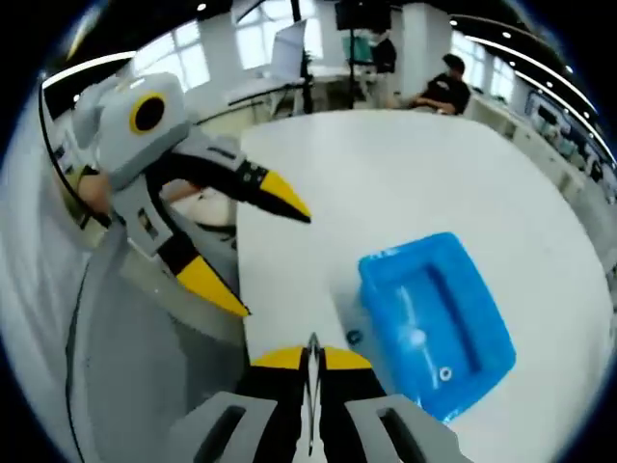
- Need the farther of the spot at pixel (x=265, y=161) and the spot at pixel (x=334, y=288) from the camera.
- the spot at pixel (x=265, y=161)
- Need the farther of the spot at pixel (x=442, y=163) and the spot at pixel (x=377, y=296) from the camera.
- the spot at pixel (x=442, y=163)
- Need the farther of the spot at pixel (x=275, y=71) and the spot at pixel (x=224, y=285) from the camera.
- the spot at pixel (x=275, y=71)
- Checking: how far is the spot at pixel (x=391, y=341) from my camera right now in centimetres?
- ~14.3 centimetres
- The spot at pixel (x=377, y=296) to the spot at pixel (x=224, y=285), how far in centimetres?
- ~11.8 centimetres
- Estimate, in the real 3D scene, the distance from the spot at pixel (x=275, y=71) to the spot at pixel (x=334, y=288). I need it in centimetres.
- ~88.4 centimetres
